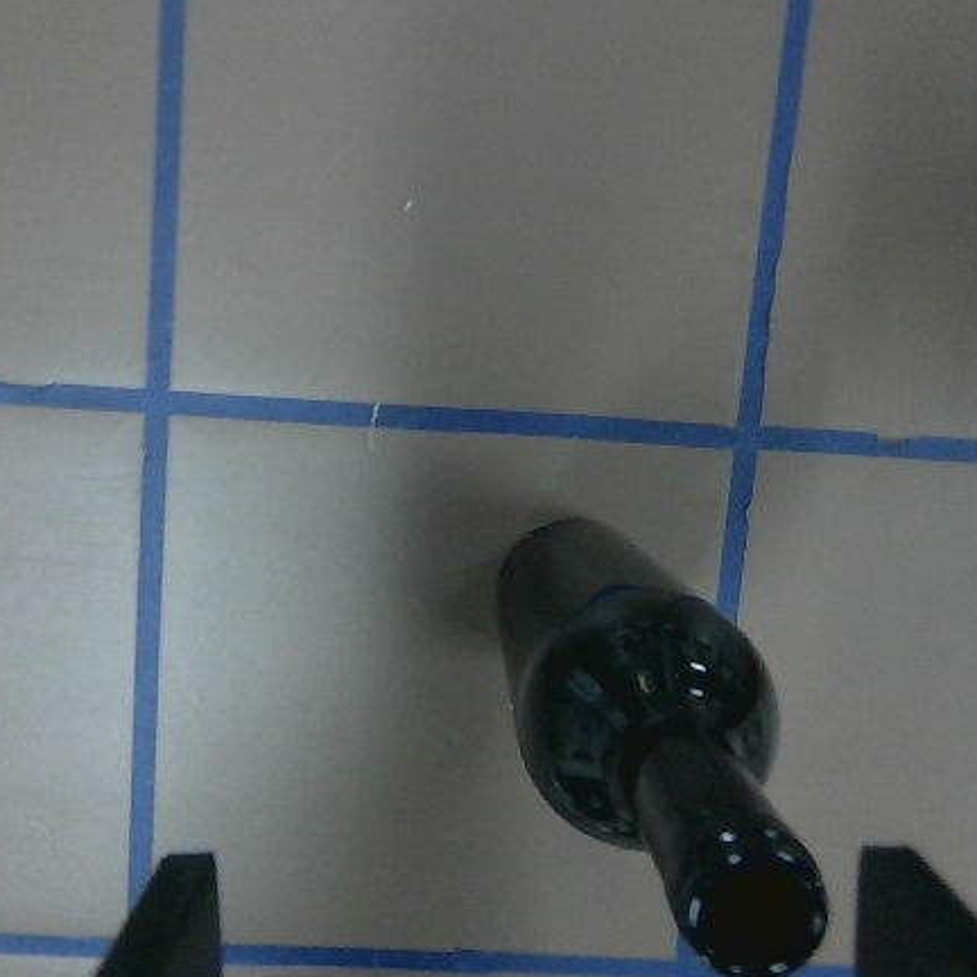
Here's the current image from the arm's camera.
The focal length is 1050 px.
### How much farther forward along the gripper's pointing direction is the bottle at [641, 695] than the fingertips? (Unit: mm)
~103 mm

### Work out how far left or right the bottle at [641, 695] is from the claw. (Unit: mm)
36 mm right

